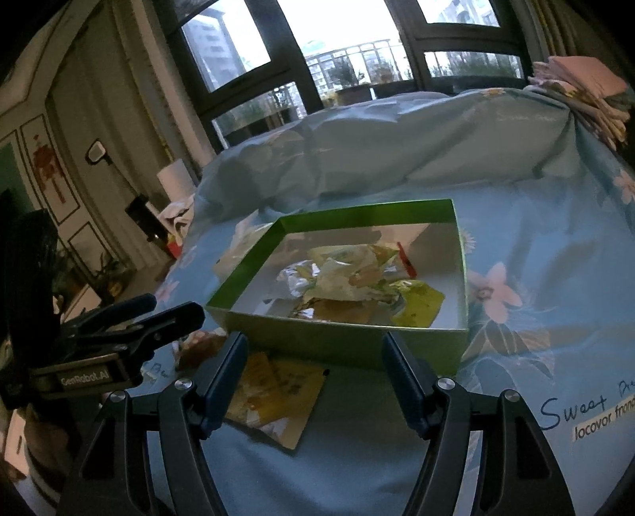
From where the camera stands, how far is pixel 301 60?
0.860 m

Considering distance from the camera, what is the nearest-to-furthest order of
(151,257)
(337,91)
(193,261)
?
(193,261) < (337,91) < (151,257)

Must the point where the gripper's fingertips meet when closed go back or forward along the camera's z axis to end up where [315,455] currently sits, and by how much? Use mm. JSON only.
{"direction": "forward", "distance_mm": 32}

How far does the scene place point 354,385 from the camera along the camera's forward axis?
205 mm

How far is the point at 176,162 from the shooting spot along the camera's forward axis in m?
1.009

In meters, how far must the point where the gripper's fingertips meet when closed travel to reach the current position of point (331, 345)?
0.080

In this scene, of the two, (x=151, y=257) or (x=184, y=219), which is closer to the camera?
(x=184, y=219)

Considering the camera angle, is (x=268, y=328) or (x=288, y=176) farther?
(x=288, y=176)

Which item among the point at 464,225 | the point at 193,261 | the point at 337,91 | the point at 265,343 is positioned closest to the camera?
the point at 265,343

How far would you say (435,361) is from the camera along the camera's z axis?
0.166 m

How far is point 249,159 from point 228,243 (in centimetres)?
27.9

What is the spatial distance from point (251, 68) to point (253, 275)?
50.41 inches

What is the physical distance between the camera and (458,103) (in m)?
0.383

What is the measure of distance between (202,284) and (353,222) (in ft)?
1.007

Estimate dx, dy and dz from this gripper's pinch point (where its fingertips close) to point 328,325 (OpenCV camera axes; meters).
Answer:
(0.008, 0.004, 0.053)

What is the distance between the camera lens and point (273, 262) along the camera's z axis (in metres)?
0.371

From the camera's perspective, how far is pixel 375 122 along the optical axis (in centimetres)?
47.9

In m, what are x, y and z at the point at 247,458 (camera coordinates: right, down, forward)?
(-0.062, 0.170, 0.170)

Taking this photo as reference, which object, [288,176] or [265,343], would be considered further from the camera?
[288,176]

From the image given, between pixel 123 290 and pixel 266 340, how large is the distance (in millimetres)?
2274

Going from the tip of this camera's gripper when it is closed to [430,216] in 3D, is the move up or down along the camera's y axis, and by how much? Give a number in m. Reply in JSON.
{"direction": "up", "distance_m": 0.108}

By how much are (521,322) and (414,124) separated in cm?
46.3

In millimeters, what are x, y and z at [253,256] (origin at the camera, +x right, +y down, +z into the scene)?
(-87, -21, 338)

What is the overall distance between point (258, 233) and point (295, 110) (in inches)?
41.35

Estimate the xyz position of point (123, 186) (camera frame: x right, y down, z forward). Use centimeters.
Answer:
(-142.2, -63.1, 132.5)

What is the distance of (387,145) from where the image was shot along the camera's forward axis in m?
0.485

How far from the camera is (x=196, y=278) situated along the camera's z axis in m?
0.476
